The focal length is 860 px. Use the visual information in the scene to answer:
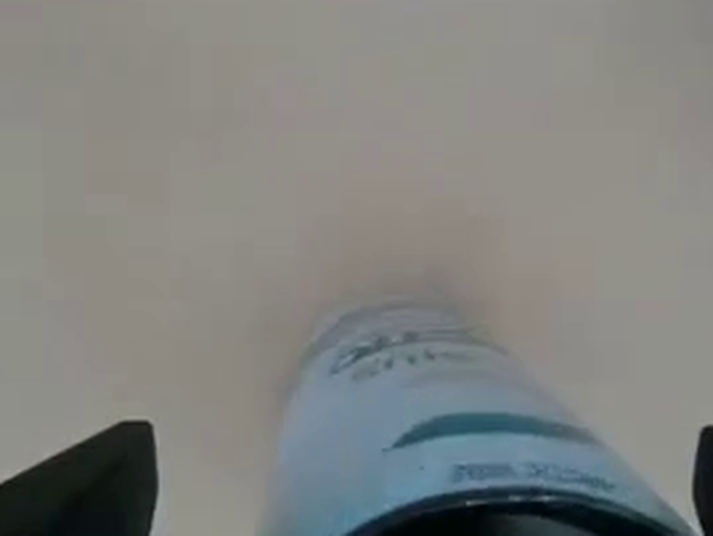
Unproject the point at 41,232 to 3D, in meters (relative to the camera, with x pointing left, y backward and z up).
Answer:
(0.085, -0.231, 0.009)

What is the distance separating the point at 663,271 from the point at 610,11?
71 mm

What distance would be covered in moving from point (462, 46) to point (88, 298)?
120mm

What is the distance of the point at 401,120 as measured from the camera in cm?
23.1

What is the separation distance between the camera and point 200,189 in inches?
9.08

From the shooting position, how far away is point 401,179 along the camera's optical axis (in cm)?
23.2

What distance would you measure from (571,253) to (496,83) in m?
0.050

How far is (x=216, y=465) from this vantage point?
23.8 centimetres

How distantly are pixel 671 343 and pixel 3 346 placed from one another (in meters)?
0.184

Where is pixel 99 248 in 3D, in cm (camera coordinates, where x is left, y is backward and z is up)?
(6.9, -23.1, 0.5)

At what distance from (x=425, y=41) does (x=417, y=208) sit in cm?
4.4

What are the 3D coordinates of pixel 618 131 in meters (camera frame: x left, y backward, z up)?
(-0.070, -0.233, 0.036)

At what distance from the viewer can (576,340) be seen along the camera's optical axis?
238mm

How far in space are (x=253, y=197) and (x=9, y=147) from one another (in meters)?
0.066

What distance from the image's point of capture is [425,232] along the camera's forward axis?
234 millimetres

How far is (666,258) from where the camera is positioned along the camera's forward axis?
0.777 ft

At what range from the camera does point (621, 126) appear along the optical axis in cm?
23.3

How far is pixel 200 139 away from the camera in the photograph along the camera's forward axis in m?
0.229
